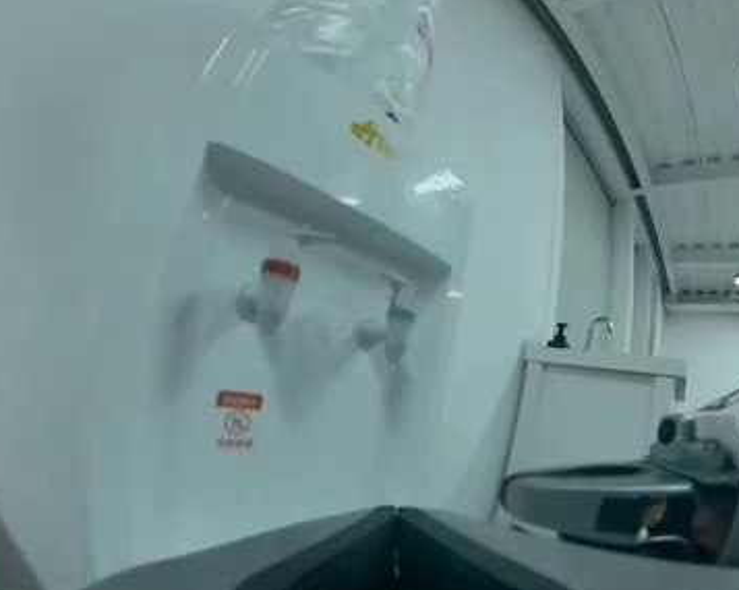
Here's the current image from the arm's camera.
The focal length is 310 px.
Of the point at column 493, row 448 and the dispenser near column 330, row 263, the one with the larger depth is the point at column 493, row 448.
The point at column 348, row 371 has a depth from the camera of 279 mm.
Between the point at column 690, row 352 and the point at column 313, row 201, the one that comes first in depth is the point at column 313, row 201.
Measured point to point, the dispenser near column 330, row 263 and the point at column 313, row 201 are 56 mm apart.
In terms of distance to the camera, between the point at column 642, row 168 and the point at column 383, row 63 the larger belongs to the point at column 642, row 168.
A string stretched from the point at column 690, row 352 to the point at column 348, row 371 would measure 5809 mm.
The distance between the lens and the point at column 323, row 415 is 260 mm.
